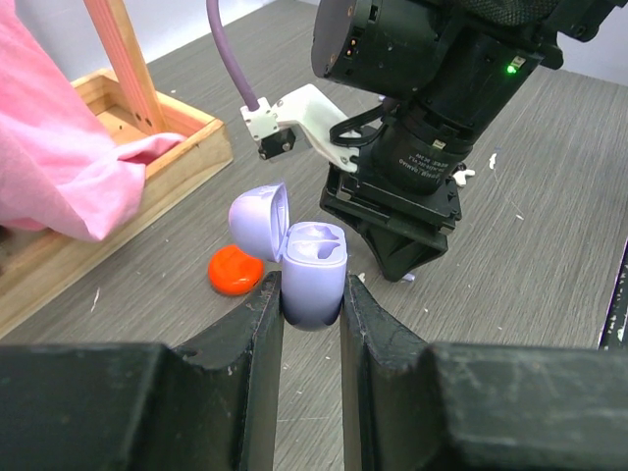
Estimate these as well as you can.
How far is the lilac case at [313, 271] away from the red disc at [235, 271]? Answer: 23.6 cm
How far is the spot at [404, 86] to the spot at [64, 277]? Answer: 32.7 cm
Could you check which is nearer to the camera, the red disc at [235, 271] or the spot at [252, 105]? Answer: The spot at [252, 105]
Which has the lower depth value, the spot at [30, 130] or the lilac case at [313, 271]? Answer: The lilac case at [313, 271]
Which one is closer up, the spot at [516, 67] or the spot at [51, 27]? Answer: The spot at [516, 67]
Is the spot at [49, 272] more remote from the camera than the spot at [404, 86]? True or false? Answer: True
What depth does the camera see the spot at [64, 277] at? Answer: 34.2 cm
